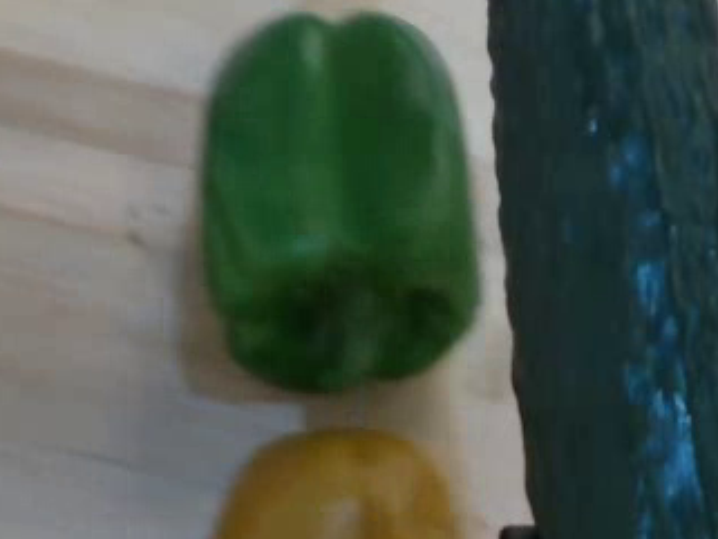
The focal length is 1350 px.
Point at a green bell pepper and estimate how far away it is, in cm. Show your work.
Location: (341, 256)
Edge pixels: (321, 20), (351, 386)
Size in pixels = sqrt((351 - 321)^2 + (386 - 20)^2) = 367 px
Physical size: about 8.8 cm
Depth = focal length * physical size / size in pixels = 1350 * 8.8 / 367 = 32.4 cm
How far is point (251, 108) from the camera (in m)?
0.310
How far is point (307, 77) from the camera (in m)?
0.314
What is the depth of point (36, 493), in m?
0.334
